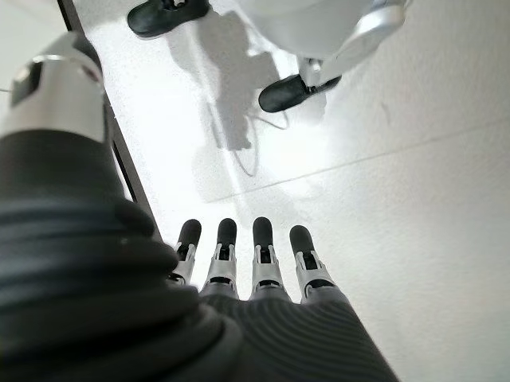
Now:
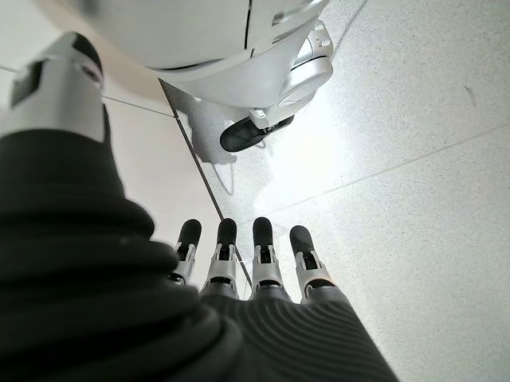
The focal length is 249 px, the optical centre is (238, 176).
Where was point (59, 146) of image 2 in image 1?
on the gripper
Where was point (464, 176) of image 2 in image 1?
[373, 185]
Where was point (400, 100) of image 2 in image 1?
[320, 109]
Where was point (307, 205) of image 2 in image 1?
[232, 201]
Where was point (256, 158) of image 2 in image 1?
[186, 152]
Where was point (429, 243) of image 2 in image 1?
[338, 245]
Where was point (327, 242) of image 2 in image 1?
[248, 236]
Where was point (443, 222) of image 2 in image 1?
[351, 226]
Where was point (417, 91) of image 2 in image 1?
[336, 101]
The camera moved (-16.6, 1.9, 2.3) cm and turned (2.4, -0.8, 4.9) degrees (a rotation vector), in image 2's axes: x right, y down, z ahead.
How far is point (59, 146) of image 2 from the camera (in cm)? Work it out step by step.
Match in image 1: it moves with the camera, so can't triangulate
Estimated depth ≈ 5.8 cm
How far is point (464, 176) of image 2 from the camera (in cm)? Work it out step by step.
Match in image 1: (373, 185)
Lens distortion: too large to triangulate
Estimated depth ≈ 55.0 cm
